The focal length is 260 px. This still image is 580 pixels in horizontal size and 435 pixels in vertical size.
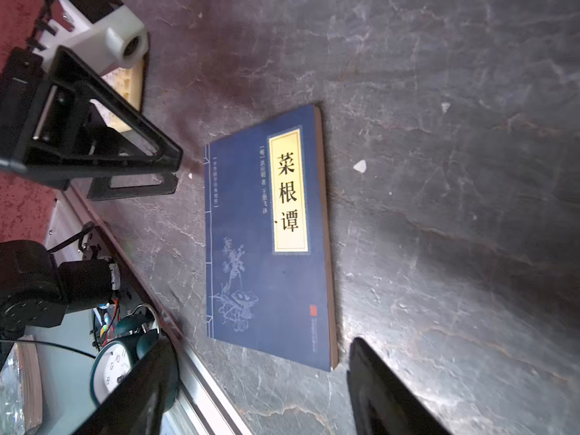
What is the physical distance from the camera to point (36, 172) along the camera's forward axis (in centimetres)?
11.3

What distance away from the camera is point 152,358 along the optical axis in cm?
7.8

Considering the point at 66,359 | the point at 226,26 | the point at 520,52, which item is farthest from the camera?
the point at 66,359

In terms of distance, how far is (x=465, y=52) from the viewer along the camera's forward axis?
17.4cm

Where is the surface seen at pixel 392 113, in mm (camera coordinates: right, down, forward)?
(70, -68, 193)

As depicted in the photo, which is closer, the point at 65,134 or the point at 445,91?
the point at 65,134

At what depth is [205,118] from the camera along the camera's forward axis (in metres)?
0.284

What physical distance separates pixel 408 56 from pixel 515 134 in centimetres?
7.9

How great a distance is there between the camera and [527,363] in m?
0.158

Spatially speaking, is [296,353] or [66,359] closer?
[296,353]

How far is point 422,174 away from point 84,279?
37.9 cm

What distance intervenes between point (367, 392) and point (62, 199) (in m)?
0.636

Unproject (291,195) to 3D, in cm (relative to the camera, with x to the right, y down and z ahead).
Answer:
(0.0, -1.7, 21.7)

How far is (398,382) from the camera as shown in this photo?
0.266 feet

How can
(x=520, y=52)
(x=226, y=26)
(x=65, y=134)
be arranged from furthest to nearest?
(x=226, y=26) > (x=520, y=52) > (x=65, y=134)

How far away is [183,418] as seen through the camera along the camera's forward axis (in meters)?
0.281

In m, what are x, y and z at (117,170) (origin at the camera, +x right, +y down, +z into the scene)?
(-0.099, -0.025, 0.137)

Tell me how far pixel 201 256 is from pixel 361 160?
187 mm

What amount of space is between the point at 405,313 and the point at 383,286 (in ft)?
0.063

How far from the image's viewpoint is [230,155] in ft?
0.829

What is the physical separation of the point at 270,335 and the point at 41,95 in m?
0.213

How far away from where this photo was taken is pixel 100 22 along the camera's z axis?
16.8cm

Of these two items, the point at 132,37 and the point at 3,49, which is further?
the point at 3,49
